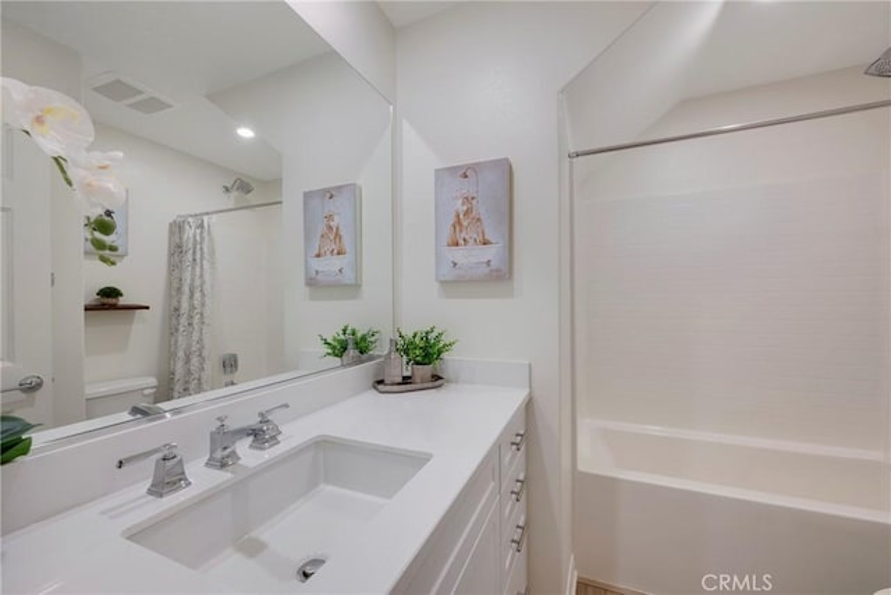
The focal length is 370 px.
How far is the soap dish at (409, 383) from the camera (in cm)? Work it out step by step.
Opposite edges: (373, 388), (445, 380)
Actual size ≈ 28.9 cm
Size in the image = √((445 − 373)² + (388 − 380)²) = 72 px
Depth = focal length × actual size ÷ size in the image = 370 × 28.9 ÷ 72 = 148.5 cm
